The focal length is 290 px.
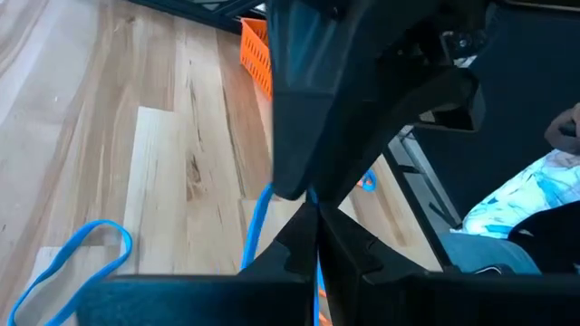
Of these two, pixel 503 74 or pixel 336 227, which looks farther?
pixel 503 74

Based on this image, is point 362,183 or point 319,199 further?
point 362,183

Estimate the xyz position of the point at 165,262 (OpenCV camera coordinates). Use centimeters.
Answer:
(-8.9, 6.8, 20.6)

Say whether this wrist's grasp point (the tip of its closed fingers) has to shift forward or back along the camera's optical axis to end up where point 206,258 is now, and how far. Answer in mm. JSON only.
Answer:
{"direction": "forward", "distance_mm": 111}

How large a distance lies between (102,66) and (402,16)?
310 mm

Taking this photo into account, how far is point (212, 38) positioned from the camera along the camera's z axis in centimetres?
41.9

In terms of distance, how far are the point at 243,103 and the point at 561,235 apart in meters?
0.64

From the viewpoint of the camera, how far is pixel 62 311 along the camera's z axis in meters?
0.16

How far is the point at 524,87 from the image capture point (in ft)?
5.23

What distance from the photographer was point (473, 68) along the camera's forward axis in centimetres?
186.3

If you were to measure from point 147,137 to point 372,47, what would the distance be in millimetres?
234

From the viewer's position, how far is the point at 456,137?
77.36 inches

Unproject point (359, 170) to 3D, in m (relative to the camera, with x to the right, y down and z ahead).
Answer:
(0.026, 0.002, 0.114)

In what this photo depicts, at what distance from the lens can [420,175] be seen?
208.8 cm

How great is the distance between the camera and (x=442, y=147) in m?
2.05

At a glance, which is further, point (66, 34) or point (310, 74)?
point (66, 34)

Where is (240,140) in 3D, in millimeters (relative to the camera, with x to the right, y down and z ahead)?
(-55, -26, 315)

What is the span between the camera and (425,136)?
219.4 cm

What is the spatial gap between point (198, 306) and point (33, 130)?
10.61 inches

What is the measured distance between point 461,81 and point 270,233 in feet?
0.61

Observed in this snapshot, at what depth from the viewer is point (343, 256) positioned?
0.07 meters

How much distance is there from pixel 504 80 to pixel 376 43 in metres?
2.06

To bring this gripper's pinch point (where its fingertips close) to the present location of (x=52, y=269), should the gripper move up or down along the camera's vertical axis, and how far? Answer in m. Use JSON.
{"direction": "down", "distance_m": 0.043}

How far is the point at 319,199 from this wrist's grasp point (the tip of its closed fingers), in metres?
0.006

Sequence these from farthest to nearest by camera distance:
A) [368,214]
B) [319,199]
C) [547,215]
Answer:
[547,215] → [368,214] → [319,199]

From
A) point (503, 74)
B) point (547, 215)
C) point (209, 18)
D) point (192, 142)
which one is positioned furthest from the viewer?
point (503, 74)

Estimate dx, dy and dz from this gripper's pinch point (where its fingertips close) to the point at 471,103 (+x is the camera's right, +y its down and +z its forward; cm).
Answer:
(7.8, -4.9, 3.2)
